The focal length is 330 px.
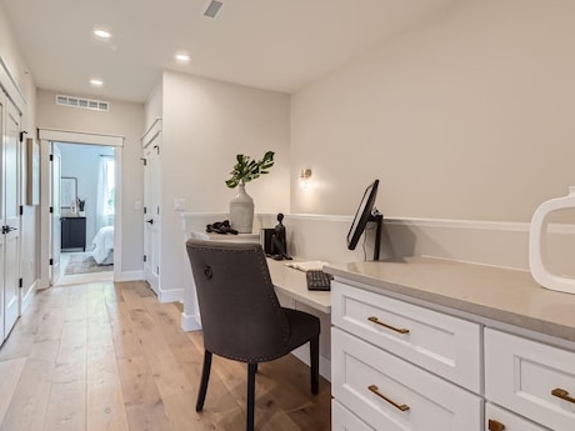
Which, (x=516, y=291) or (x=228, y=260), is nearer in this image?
(x=516, y=291)

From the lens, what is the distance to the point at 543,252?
1.04 meters

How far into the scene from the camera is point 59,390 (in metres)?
1.99

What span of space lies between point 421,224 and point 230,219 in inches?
64.5

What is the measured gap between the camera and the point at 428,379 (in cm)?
95

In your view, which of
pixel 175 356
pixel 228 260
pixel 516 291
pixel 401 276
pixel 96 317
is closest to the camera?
pixel 516 291

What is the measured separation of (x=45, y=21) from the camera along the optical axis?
2.75 m

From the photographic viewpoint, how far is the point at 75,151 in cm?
834

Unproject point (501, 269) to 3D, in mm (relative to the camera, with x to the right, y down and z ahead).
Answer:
(872, 218, 1345)

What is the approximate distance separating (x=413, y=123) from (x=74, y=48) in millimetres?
3373

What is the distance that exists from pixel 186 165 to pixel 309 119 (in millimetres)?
1686

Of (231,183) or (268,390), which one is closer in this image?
(268,390)

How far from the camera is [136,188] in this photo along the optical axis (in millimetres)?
4995

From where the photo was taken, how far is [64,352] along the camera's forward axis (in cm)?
250

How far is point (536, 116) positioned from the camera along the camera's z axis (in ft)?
6.94

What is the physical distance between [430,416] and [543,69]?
2.24 meters

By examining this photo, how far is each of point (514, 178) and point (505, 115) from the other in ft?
1.44

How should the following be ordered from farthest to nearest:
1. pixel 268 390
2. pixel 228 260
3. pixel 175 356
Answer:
pixel 175 356, pixel 268 390, pixel 228 260

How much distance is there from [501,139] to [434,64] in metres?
0.87

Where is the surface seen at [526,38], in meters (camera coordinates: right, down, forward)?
(1.58, -1.17, 2.15)

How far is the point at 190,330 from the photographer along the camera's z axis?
2.97 meters

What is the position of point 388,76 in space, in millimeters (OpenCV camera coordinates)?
(965, -1336, 3121)

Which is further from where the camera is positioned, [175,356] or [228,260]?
[175,356]
